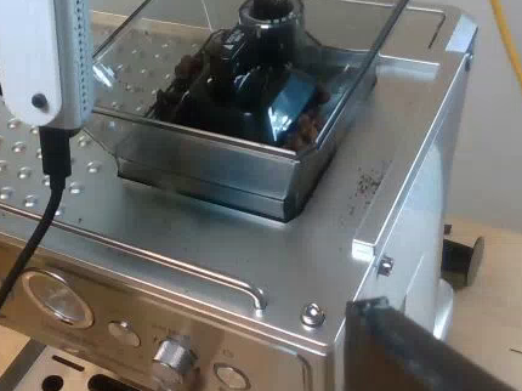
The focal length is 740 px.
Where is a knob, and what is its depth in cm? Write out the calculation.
Pixel: (175, 360)
Endpoints: (156, 353), (187, 374)
Size in the image = sqrt((187 - 156)^2 + (374 - 353)^2) = 37 px
True size: about 1.9 cm
Depth = focal length * true size / size in the image = 740 * 1.9 / 37 = 38.0 cm
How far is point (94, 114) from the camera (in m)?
0.354
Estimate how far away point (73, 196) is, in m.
0.397
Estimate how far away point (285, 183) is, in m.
0.335
